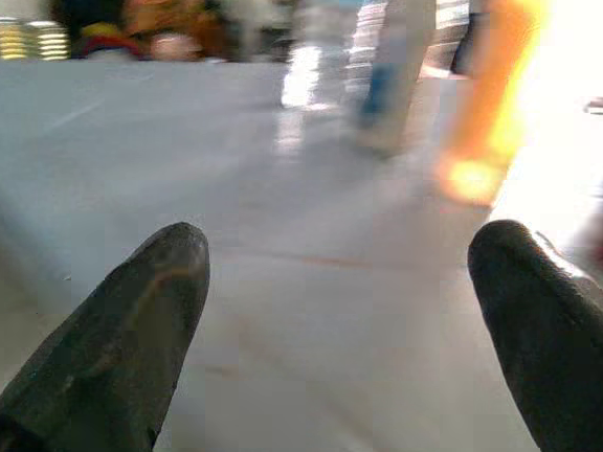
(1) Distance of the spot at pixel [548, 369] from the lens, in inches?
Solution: 2.9 in, roughly.
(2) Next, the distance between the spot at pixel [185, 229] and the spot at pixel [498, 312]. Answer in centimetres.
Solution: roughly 6.9 cm
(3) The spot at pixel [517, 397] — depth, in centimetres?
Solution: It's 8.4 cm away.
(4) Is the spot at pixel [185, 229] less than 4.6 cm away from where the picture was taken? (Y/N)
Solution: N.
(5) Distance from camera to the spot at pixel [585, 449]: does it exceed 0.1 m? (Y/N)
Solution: N.
